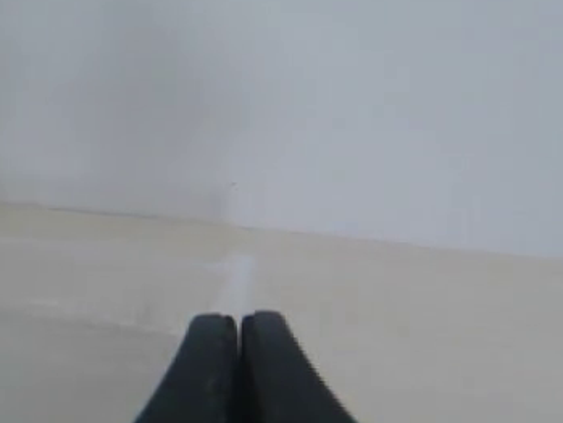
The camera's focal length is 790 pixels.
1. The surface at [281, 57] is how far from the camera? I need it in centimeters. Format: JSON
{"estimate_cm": 67.5}
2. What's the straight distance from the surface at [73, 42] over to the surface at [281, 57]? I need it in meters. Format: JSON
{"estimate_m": 0.188}
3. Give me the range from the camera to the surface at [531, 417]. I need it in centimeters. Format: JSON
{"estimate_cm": 51.6}
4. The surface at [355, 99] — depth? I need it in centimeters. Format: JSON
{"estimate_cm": 68.3}
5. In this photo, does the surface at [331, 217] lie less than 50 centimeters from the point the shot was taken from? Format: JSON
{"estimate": false}
